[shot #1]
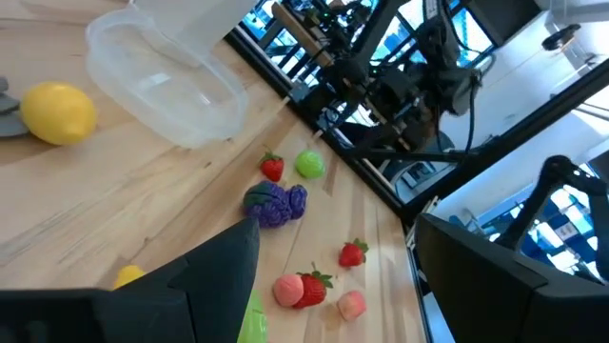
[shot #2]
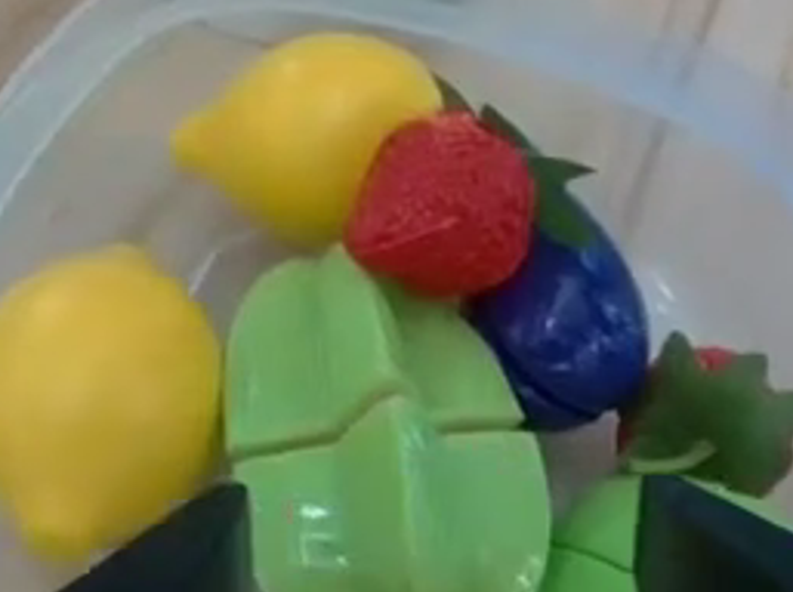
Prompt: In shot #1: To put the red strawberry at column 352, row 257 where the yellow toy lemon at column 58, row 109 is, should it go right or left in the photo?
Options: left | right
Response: left

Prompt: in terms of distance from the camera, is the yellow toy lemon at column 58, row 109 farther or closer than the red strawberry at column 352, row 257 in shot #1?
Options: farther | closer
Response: closer

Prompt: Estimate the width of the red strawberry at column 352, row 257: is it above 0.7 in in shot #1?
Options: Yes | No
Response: Yes

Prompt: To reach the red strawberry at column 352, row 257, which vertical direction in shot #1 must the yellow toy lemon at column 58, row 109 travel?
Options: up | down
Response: down

